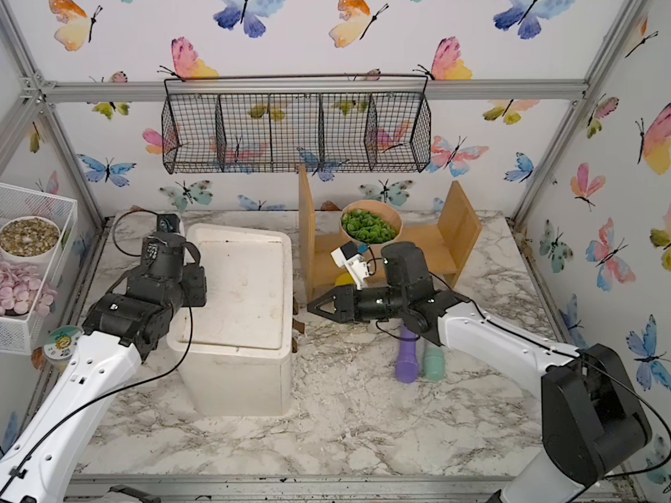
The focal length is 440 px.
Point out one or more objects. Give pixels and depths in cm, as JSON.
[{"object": "pink petal pile", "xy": [3, 287], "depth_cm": 63.6}, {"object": "white bowl of nuts", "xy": [25, 238], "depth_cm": 73.6}]
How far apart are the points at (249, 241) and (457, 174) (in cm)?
63.0
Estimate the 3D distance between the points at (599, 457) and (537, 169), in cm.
87.1
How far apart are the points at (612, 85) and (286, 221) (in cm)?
79.1
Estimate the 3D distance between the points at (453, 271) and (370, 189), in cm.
33.6
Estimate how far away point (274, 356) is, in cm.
69.7
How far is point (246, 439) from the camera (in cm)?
86.3
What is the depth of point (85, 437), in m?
0.452
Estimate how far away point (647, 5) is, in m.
0.811
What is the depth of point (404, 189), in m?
1.226
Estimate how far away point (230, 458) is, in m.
0.838
